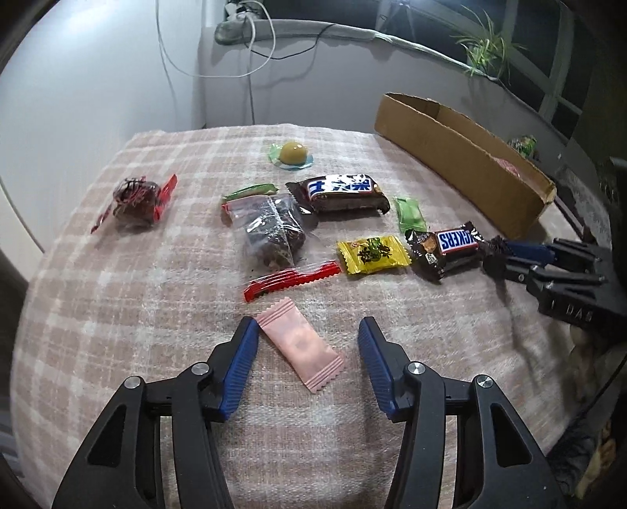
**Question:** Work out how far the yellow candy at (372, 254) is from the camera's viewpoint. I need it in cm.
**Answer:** ~14.7cm

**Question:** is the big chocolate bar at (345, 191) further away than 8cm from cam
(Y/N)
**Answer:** Y

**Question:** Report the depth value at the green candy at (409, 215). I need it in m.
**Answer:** ~0.182m

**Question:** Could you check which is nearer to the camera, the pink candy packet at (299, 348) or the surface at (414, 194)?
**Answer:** the pink candy packet at (299, 348)

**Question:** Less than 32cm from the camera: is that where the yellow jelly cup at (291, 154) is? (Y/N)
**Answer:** Y

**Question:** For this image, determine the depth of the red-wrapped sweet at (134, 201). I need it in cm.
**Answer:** ~13.8cm

